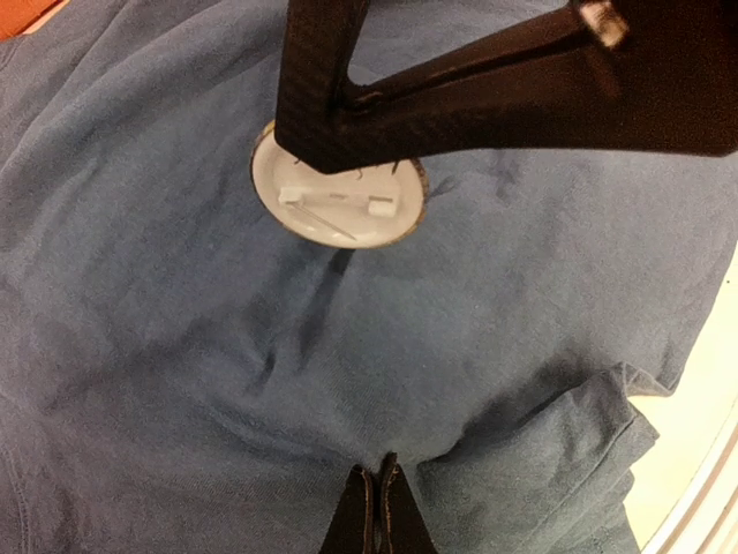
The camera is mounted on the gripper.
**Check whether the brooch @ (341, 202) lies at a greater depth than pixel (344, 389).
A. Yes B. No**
B

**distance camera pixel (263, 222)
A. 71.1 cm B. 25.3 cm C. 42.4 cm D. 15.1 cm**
D

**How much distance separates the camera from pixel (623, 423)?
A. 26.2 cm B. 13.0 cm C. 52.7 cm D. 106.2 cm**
B

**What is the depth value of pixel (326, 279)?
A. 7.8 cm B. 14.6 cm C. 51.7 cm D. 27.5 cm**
B

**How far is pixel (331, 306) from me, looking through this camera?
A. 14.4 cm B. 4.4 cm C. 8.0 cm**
A

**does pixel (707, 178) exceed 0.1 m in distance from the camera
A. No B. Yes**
B

